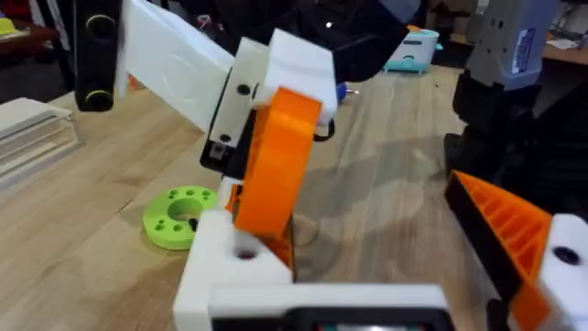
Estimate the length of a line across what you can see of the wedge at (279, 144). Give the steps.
Actual span ≈ 5.8 cm
Edge pixels: (262, 241), (290, 90)
Apparent span = √((290 - 262)² + (241 - 90)²) = 154 px
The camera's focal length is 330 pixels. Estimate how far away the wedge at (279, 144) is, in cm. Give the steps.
Distance = focal length · actual span / apparent span = 330 · 5.8 / 154 = 12.4 cm
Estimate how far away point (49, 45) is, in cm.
307.0
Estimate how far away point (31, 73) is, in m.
2.814
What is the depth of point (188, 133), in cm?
54.7
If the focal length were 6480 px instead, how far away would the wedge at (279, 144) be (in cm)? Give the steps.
Distance = focal length · actual span / apparent span = 6480 · 5.8 / 154 = 244.1 cm
